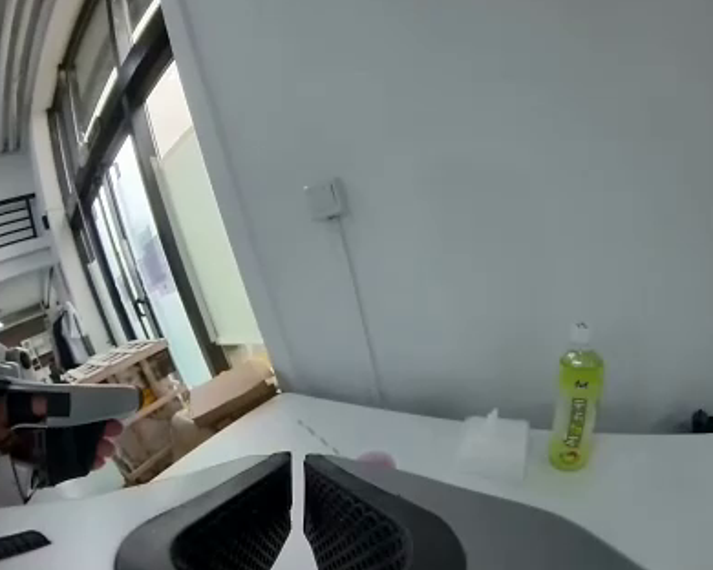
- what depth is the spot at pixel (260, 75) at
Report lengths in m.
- approximately 0.630 m
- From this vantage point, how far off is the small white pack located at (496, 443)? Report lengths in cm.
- approximately 36.7 cm
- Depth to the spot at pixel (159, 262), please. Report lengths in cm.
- approximately 160.3 cm
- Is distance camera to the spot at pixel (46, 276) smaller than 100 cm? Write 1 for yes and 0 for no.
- 0
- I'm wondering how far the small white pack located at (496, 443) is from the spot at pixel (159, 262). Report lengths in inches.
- approximately 79.8 in
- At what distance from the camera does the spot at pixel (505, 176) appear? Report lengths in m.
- approximately 0.485 m
